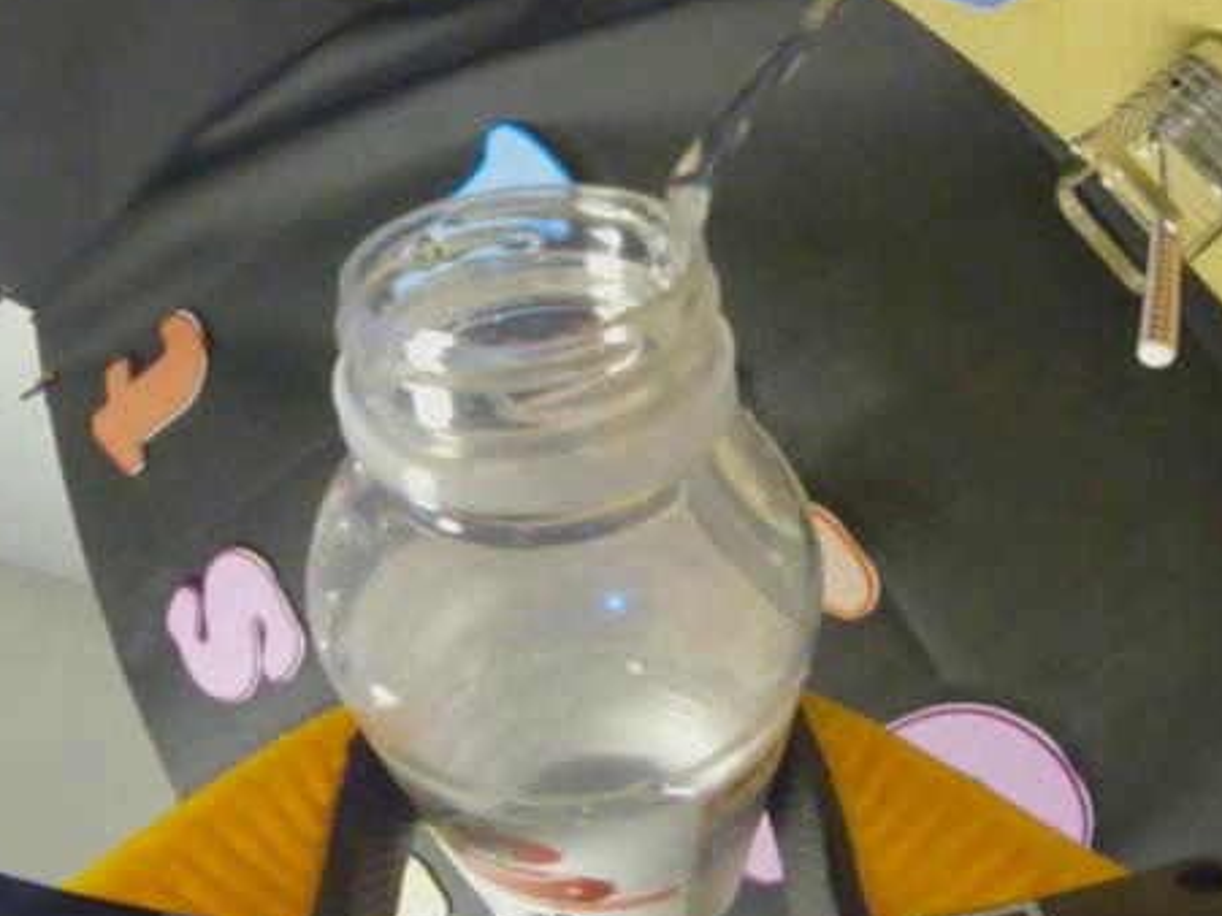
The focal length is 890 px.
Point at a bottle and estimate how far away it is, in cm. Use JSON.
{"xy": [564, 575], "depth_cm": 9.0}
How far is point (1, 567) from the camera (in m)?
2.084
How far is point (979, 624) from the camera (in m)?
0.611
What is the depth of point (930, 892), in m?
0.080
